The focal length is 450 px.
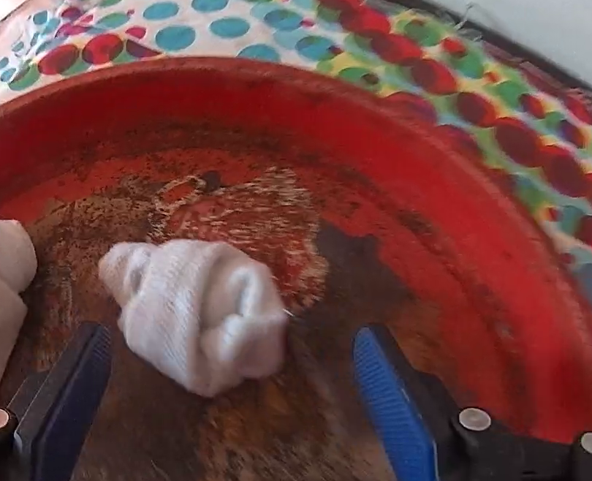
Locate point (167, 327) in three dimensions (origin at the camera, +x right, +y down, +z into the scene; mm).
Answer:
(-38, 26, 129)

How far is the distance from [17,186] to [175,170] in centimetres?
7.6

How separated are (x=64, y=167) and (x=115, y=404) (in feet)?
0.360

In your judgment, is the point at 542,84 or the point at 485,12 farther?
the point at 485,12

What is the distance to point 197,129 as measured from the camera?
196mm

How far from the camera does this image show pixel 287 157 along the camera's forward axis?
0.195 metres

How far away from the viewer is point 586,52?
9.93 inches

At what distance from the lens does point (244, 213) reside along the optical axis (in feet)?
0.605

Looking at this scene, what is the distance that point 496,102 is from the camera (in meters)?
0.235

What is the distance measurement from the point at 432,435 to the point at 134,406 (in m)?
0.114

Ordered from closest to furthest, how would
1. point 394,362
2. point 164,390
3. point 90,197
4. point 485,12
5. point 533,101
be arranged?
point 394,362 → point 164,390 → point 90,197 → point 533,101 → point 485,12

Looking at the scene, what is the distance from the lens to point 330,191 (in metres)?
0.191

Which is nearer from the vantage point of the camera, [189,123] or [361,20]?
[189,123]

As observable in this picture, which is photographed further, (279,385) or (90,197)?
(90,197)

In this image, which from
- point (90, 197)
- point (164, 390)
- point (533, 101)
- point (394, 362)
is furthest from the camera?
point (533, 101)

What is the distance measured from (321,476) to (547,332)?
0.307 ft

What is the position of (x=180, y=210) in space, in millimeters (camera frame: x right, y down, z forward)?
(-48, -12, 183)

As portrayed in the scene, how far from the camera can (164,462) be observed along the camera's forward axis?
0.464 feet

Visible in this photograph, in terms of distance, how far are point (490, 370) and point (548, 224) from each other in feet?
0.296

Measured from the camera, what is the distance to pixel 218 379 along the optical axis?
0.134 metres

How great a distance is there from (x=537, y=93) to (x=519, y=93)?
16 millimetres

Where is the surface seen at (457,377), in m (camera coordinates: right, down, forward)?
(0.062, 0.051, 0.157)

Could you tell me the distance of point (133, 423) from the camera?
14.6 cm
